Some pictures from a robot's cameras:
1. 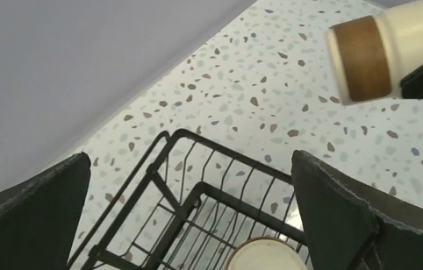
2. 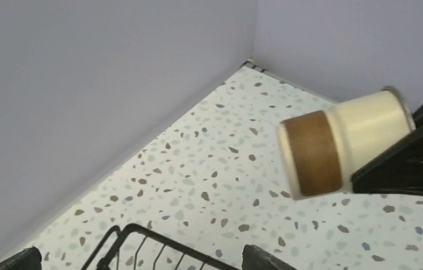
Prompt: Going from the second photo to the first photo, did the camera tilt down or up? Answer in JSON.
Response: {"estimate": "down"}

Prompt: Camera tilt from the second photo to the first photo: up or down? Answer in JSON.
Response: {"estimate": "down"}

